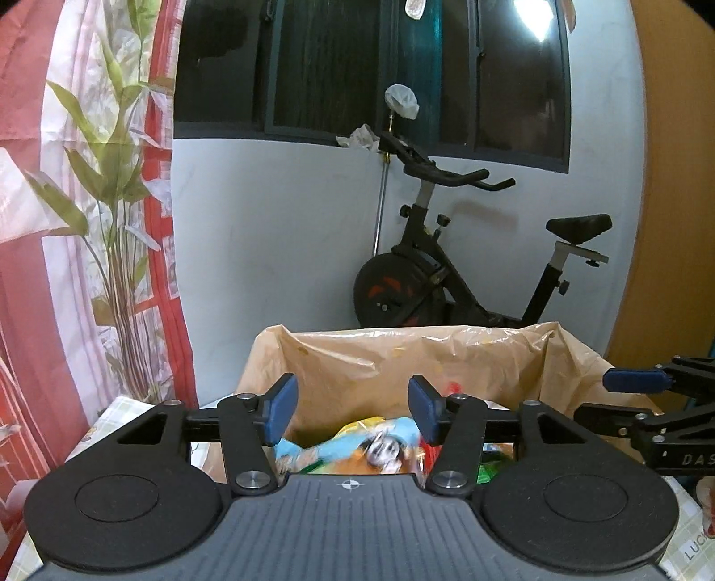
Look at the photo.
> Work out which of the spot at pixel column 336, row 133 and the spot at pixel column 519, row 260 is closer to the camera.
spot at pixel column 519, row 260
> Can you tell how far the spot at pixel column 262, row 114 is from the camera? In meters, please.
1.165
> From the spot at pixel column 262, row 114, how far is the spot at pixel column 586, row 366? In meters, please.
1.364
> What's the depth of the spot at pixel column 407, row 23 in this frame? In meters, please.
1.430
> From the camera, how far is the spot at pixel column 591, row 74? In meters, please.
0.829
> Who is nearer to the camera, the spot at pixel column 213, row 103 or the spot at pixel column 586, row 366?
spot at pixel column 586, row 366
